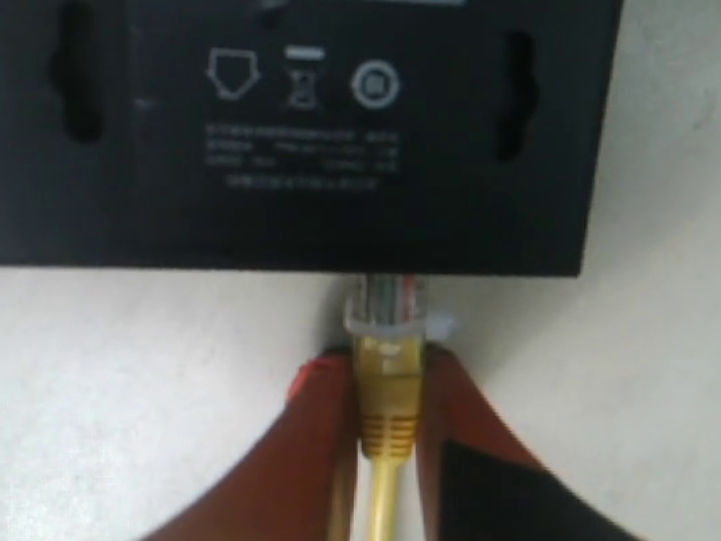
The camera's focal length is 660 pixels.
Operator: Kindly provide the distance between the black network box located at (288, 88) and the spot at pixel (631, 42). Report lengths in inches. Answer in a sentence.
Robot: Taking depth into account, the black network box located at (288, 88) and the spot at pixel (631, 42) are 2.6 in apart.
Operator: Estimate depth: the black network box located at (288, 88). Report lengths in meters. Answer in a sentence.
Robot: The range from the camera to the black network box located at (288, 88) is 0.079 m.
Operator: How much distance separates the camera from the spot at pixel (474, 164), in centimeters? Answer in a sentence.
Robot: The distance from the camera to the spot at pixel (474, 164) is 8.3 cm.
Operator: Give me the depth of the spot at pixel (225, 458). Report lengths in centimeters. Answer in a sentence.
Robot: Along the camera's viewing axis, the spot at pixel (225, 458) is 13.0 cm out.
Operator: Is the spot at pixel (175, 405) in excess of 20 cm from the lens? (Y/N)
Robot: N
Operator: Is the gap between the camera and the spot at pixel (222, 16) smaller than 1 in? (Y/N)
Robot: N
